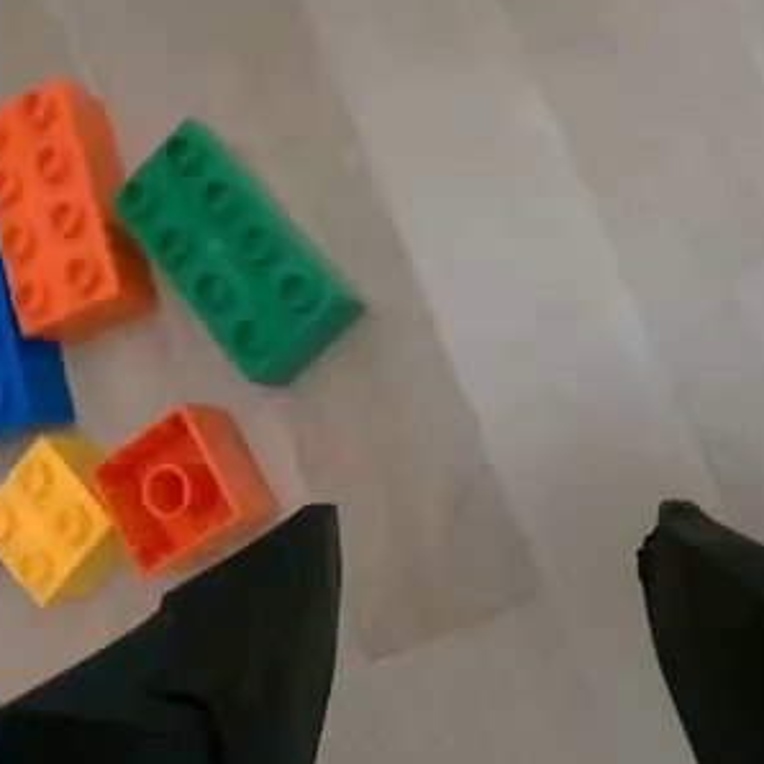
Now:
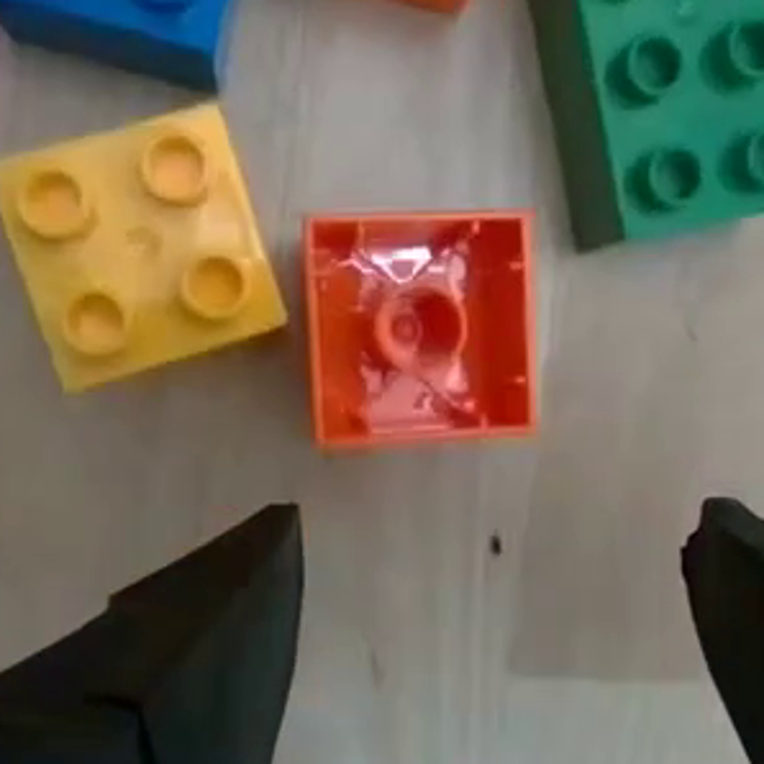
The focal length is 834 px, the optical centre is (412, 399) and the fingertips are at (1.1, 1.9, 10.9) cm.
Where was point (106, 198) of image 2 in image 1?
[16, 508]
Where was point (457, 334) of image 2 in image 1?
[178, 486]
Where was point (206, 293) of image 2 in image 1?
[68, 529]
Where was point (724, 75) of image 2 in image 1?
[254, 264]
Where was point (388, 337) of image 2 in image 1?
[151, 505]
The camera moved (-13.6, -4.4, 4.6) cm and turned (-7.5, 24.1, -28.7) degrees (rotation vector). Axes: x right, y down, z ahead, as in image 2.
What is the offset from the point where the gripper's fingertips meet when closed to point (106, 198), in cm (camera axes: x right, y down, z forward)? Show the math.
Match in image 1: (16, 508)
Lens distortion: small
Without the rotation = (16, 508) rotated by (7.5, -24.1, 28.7) degrees = (-529, 26)
Shift in x = -529 - 106 = -635 px
Pixels from centre = -529 - 412 = -941 px
Depth = (focal length · move right - pixels from centre · move ahead) / shift = (834 · (-13.6) - (-941) · 4.6) / (-635) = (-11342.4 - (-4328.6)) / (-635) = -7013.8 / (-635) = 11.0 cm
Right of the camera = (x - centre x) · depth / focal length = (106 - 412) · 11.0 / 834 = -4.0 cm
Down from the camera = (y - centre y) · depth / focal length = (198 - 399) · 11.0 / 834 = -2.7 cm
From the fingertips = (right, down, depth) - fingertips = (-4.0, -2.7, 11.0) - (1.1, 1.9, 10.9) = (-5.1, -4.6, 0.1) cm
Between the fingers? no
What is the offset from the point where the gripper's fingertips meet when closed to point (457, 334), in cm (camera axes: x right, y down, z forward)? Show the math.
Match in image 1: (178, 486)
Lens distortion: small
Without the rotation = (178, 486) rotated by (7.5, -24.1, 28.7) degrees = (-256, 130)
Shift in x = -256 - 457 = -713 px
Pixels from centre = -256 - 412 = -668 px
Depth = (focal length · move right - pixels from centre · move ahead) / shift = (834 · (-13.6) - (-668) · 4.6) / (-713) = (-11342.4 - (-3072.8)) / (-713) = -8269.6 / (-713) = 11.6 cm
Right of the camera = (x - centre x) · depth / focal length = (457 - 412) · 11.6 / 834 = 0.6 cm
Down from the camera = (y - centre y) · depth / focal length = (334 - 399) · 11.6 / 834 = -0.9 cm
From the fingertips = (right, down, depth) - fingertips = (0.6, -0.9, 11.6) - (1.1, 1.9, 10.9) = (-0.5, -2.8, 0.7) cm
Between the fingers? no
